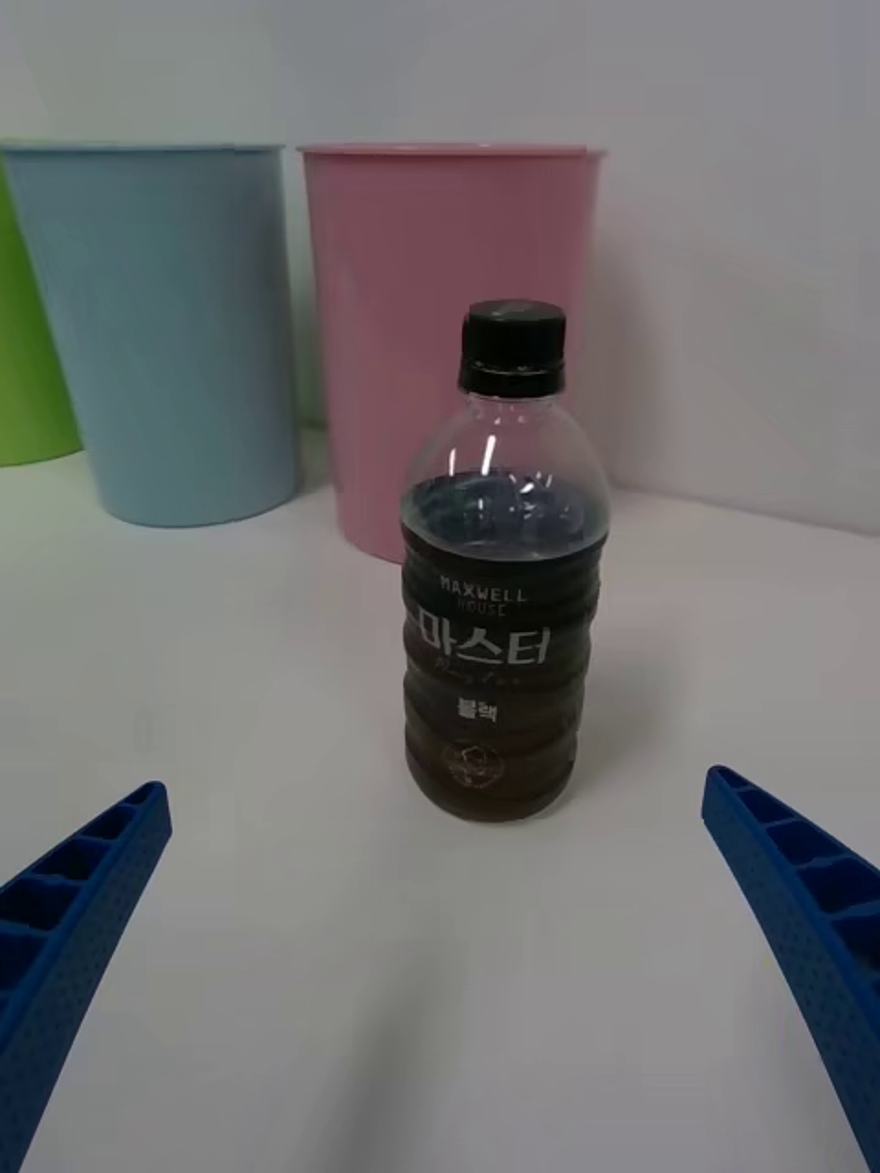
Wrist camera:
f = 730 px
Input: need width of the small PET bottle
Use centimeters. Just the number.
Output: 6.2
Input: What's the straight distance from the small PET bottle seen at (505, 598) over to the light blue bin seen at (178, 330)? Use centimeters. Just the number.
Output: 30.7
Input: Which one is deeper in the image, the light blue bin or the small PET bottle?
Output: light blue bin
